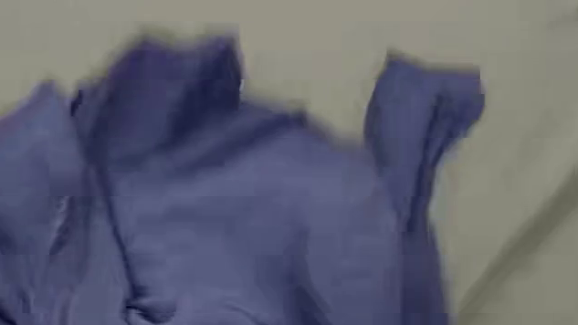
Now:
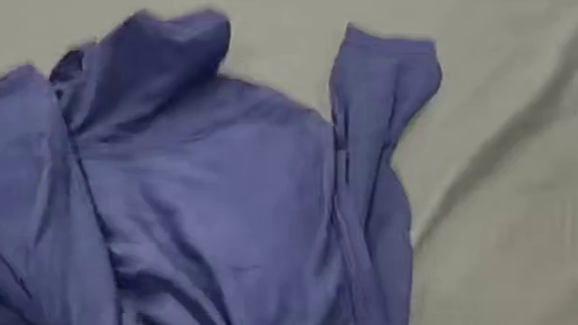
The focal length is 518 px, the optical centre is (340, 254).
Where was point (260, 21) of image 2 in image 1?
[291, 45]
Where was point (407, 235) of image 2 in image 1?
[452, 316]
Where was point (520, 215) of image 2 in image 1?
[574, 289]
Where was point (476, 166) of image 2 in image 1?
[526, 228]
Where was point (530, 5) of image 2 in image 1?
out of view
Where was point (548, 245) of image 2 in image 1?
out of view
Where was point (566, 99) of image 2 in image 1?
out of view
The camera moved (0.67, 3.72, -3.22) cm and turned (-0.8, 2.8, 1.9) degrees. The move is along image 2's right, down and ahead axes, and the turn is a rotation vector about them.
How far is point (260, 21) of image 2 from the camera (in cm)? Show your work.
Same point in image 1: (291, 45)
Lens distortion: too large to triangulate
Depth ≈ 49.5 cm
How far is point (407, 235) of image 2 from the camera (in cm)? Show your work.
Same point in image 1: (452, 316)
Lens distortion: small
With the camera's turn undone = (452, 316) rotated by (0.8, -2.8, -1.9) degrees = (427, 305)
Parallax in y = 305 - 235 = 70 px
Pixels from centre = 305 - 254 = 51 px
Depth = (focal length * move down - pixels from centre * move ahead) / parallax = (518 * 3.72 - 51 * (-3.22)) / 70 = (1926.96 - (-164.22)) / 70 = 2091.18 / 70 = 29.9 cm
